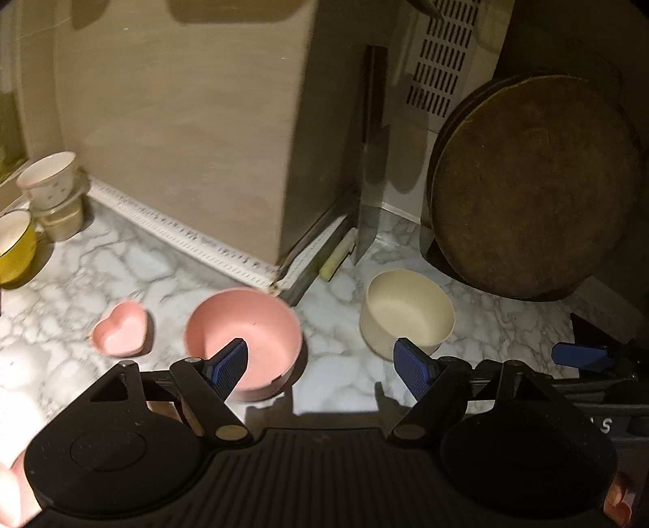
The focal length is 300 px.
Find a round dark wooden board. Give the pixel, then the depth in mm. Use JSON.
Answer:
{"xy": [530, 182], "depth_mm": 319}

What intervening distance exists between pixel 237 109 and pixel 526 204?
376mm

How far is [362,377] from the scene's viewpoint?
0.328 metres

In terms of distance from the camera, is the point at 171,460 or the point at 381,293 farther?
the point at 381,293

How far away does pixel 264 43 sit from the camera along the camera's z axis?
0.177m

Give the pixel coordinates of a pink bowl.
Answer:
(247, 332)

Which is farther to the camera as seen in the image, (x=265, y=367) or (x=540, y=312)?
(x=540, y=312)

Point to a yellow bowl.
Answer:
[13, 247]

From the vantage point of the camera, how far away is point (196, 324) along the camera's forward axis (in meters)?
0.289

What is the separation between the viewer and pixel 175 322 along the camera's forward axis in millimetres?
333

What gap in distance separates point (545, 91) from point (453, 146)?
0.144 m

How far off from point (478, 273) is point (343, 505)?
47.7 centimetres

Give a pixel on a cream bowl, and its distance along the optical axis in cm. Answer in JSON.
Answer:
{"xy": [408, 310], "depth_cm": 39.9}

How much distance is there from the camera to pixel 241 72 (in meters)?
0.199

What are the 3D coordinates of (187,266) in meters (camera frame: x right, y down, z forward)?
(-0.173, -0.005, 0.370)

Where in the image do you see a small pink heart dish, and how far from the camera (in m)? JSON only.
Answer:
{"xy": [121, 331], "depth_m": 0.303}

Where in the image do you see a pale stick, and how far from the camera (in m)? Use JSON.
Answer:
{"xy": [338, 257], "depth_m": 0.443}

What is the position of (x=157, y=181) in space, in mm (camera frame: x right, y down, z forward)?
(-199, -109, 321)

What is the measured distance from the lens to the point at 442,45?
0.986ft

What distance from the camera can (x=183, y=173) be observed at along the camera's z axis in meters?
0.293

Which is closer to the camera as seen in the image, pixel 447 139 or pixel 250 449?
pixel 250 449

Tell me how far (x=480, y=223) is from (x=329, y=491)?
0.419 metres

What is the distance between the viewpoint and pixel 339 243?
46.5cm
